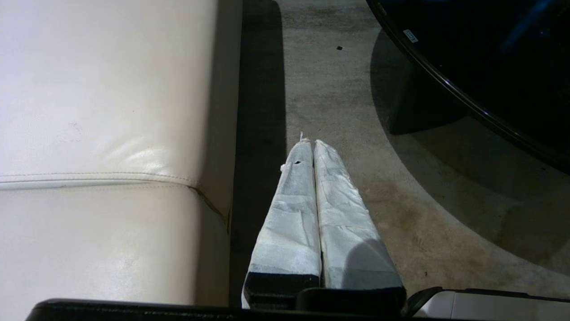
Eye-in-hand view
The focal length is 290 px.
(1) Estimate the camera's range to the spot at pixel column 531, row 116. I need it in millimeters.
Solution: 351 mm
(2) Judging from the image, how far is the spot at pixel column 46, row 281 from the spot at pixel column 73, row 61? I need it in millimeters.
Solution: 286 mm
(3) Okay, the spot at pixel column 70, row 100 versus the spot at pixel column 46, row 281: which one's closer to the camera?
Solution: the spot at pixel column 46, row 281
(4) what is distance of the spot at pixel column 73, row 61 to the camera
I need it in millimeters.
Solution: 396 mm
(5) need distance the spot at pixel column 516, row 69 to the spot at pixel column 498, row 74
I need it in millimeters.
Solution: 27 mm
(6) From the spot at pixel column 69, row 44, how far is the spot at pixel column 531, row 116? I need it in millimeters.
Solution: 618 mm
